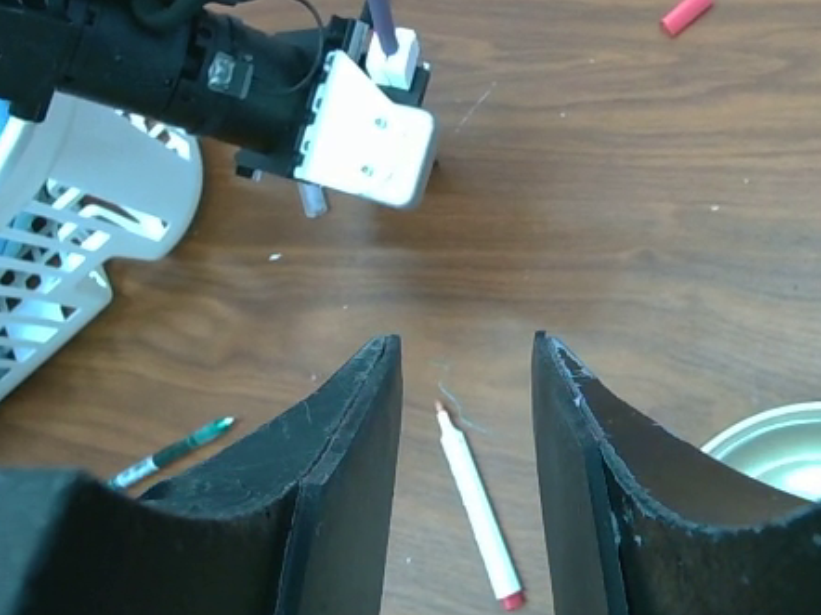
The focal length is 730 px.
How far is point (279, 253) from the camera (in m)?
0.483
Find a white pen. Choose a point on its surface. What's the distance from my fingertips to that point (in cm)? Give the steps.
Where the fingertips would meet: pixel (462, 352), depth ≈ 14.9 cm
White pen: pixel (502, 576), depth ≈ 36.9 cm
Forward = object depth - fingertip depth = 36.9 - 14.9 = 22.0 cm
Right of the fingertips ≈ 1.8 cm
Down from the fingertips ≈ 14.1 cm
Total distance = √(forward² + right² + down²) = √(22.0² + 1.8² + 14.1²) = 26.2 cm
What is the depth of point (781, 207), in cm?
37.6
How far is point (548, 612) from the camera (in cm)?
36.3
